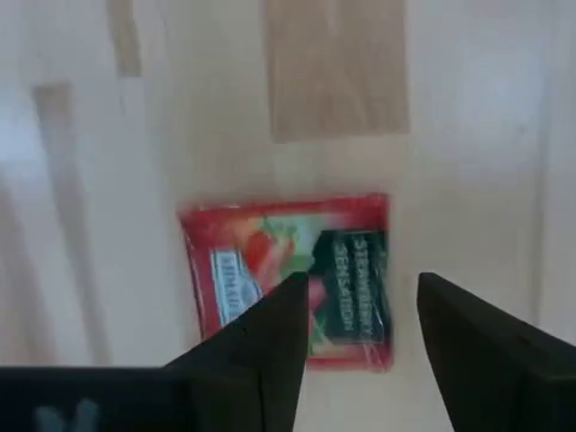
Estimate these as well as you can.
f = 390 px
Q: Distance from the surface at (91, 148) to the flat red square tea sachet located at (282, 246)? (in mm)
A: The distance is about 75 mm.
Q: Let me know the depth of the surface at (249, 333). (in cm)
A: 7.0 cm or so.
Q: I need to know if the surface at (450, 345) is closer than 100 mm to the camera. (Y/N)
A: Y
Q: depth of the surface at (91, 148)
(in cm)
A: It's 14.2 cm away.
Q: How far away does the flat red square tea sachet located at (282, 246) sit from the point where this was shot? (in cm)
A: Somewhere near 13.3 cm.
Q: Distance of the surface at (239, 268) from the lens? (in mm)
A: Around 138 mm.
